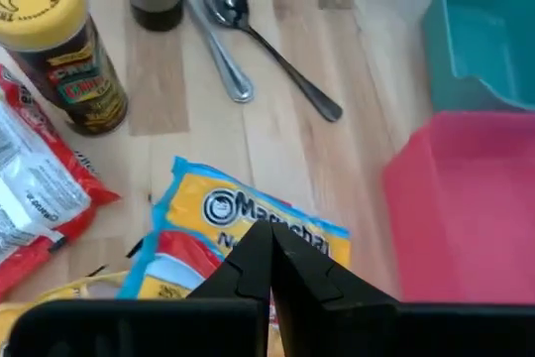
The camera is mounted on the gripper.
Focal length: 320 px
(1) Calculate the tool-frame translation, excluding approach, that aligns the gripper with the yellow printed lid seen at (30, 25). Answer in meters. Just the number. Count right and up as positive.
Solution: [-0.105, 0.071]
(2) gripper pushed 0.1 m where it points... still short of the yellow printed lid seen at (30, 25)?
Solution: No.
